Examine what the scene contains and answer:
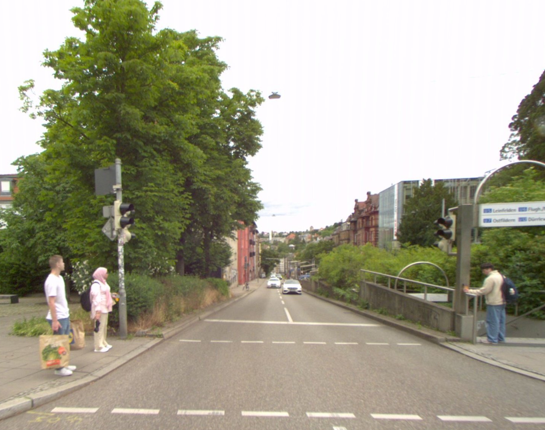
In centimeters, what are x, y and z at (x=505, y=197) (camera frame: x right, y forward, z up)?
(659, 1154, 36)

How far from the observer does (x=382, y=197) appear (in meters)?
80.4

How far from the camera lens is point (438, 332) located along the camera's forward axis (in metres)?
8.98

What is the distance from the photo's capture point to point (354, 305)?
58.7 feet

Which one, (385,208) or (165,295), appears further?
(385,208)

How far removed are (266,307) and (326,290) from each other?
9457mm

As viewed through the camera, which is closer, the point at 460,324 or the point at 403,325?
the point at 460,324

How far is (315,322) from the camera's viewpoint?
1234cm

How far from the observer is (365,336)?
31.9 feet

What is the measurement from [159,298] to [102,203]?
2.84 meters

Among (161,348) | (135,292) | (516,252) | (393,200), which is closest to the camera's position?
(161,348)

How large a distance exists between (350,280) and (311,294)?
13.2 metres

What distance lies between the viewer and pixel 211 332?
30.3 feet

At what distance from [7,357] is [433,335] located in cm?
983

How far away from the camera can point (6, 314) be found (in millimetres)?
12075

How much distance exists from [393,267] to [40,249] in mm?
17108

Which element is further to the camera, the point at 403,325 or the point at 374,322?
the point at 374,322

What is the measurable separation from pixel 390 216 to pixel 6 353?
74626 mm

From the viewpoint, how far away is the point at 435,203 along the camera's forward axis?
5933cm

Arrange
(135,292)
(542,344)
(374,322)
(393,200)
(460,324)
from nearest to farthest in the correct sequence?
(135,292)
(460,324)
(542,344)
(374,322)
(393,200)

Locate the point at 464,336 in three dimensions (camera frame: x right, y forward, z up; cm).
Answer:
(410, 795, -269)

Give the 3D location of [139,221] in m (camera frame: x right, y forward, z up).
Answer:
(-3.59, 8.85, -0.15)

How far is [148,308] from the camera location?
25.3ft
